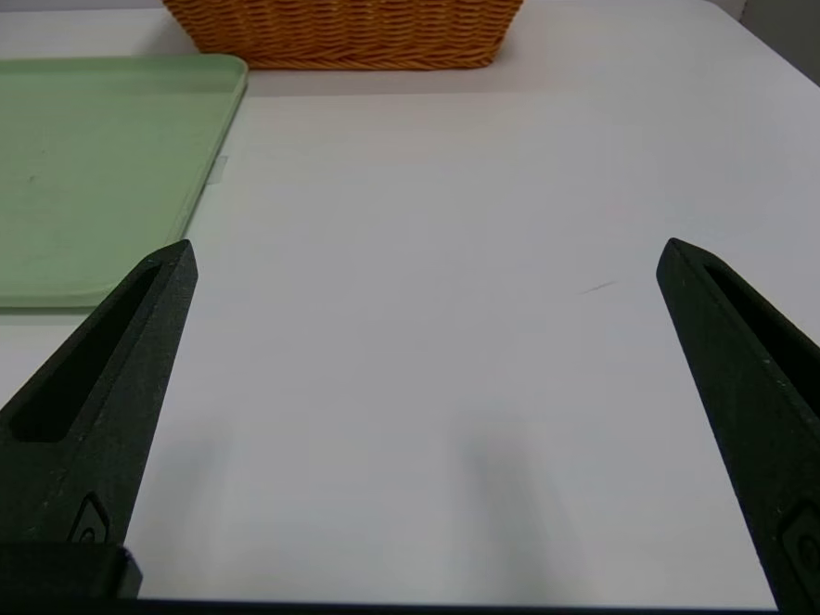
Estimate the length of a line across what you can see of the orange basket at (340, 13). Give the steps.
True span ≈ 24.5 cm
Edges: (167, 8), (518, 8)
Apparent span = 518 - 167 = 351 px
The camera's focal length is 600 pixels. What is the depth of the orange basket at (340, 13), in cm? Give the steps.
Distance = focal length · true span / apparent span = 600 · 24.5 / 351 = 41.9 cm
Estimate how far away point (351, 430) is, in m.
0.220
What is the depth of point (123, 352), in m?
0.087
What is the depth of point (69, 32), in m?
0.551
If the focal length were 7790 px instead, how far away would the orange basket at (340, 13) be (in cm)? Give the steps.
Distance = focal length · true span / apparent span = 7790 · 24.5 / 351 = 543.7 cm
